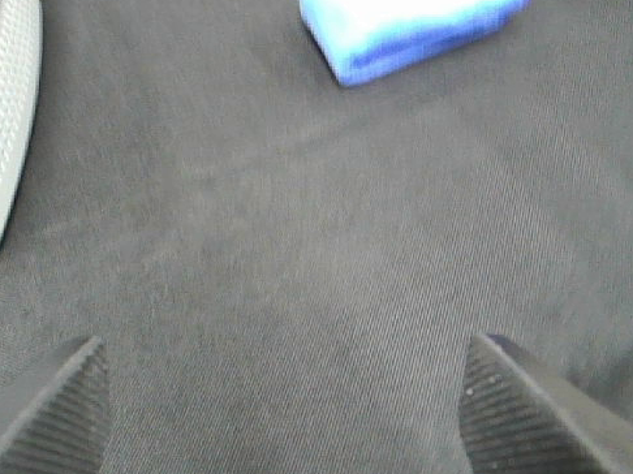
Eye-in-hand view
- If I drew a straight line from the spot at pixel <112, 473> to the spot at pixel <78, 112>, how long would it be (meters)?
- 0.281 m
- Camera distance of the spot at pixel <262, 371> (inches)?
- 14.8 in
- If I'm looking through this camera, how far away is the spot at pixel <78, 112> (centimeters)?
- 49.5 cm
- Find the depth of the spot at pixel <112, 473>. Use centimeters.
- 34.3 cm
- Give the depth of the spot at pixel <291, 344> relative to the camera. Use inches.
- 15.1 in
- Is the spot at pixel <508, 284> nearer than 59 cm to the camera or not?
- yes
